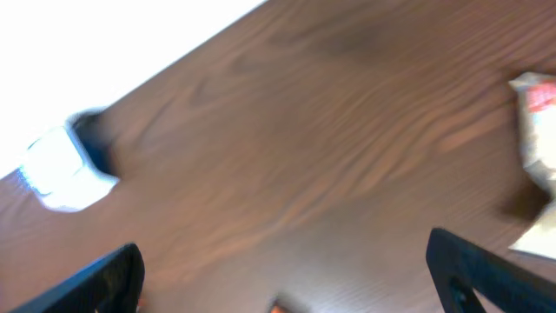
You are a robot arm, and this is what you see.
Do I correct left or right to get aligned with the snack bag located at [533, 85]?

Right

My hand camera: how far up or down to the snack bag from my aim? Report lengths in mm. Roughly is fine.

8 mm up

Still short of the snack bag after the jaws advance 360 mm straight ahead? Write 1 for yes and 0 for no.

0

